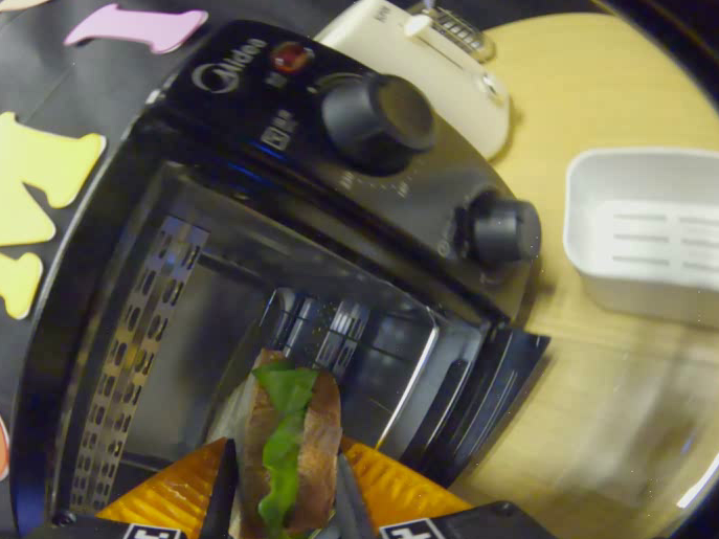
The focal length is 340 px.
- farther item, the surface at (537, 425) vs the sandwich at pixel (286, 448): The surface at (537, 425).
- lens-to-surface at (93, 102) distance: 378 millimetres.
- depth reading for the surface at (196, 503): 64 millimetres.
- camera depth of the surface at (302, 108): 87 millimetres.
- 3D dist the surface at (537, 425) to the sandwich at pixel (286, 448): 133 millimetres.
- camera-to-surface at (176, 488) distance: 69 millimetres.
